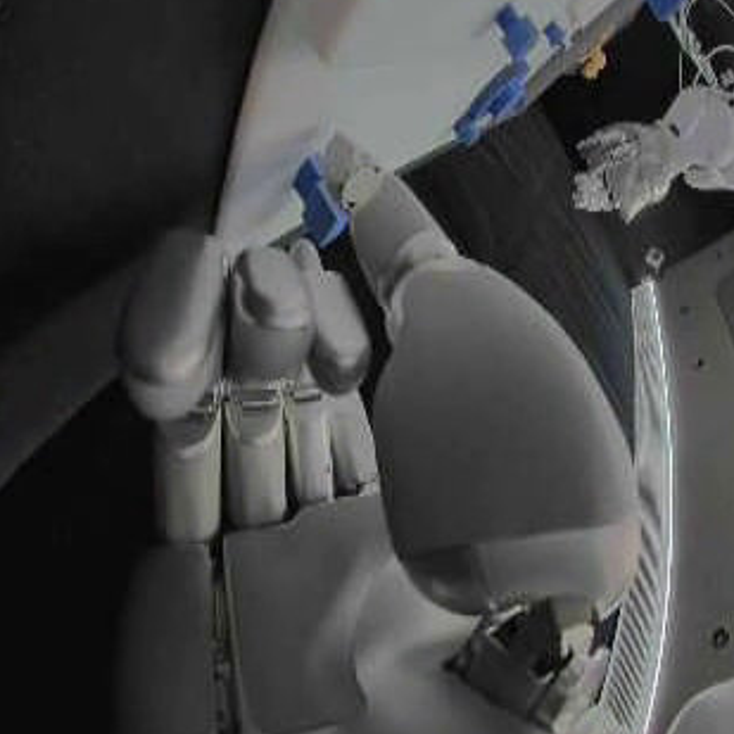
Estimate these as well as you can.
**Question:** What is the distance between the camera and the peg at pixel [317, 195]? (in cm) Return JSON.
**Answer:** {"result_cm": 11.4}

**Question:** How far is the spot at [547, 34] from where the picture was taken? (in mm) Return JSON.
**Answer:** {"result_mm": 153}

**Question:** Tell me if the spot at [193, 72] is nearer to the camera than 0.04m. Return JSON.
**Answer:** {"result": false}

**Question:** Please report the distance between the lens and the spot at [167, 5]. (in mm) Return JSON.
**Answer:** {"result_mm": 34}

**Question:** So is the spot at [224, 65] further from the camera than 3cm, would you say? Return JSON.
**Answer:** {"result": true}

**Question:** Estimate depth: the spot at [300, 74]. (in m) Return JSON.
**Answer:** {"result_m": 0.070}

